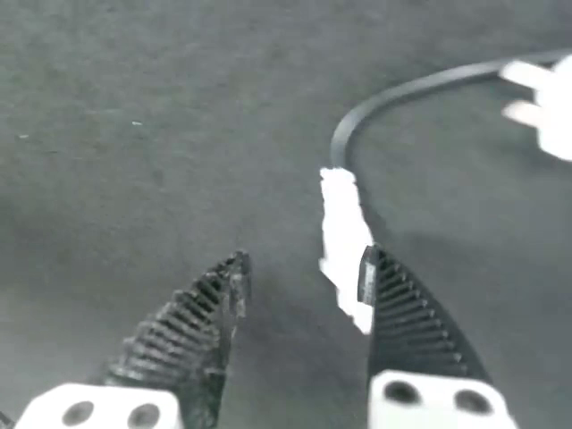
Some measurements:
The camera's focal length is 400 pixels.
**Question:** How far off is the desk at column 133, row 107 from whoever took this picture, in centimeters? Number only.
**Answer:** 13.4

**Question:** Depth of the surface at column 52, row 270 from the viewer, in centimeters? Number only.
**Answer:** 17.1

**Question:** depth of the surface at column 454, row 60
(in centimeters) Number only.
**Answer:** 11.8

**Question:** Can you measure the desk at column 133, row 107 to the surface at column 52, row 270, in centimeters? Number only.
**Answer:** 8.4

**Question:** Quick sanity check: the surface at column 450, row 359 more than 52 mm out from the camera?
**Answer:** Yes

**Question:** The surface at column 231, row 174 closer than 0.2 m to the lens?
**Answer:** Yes

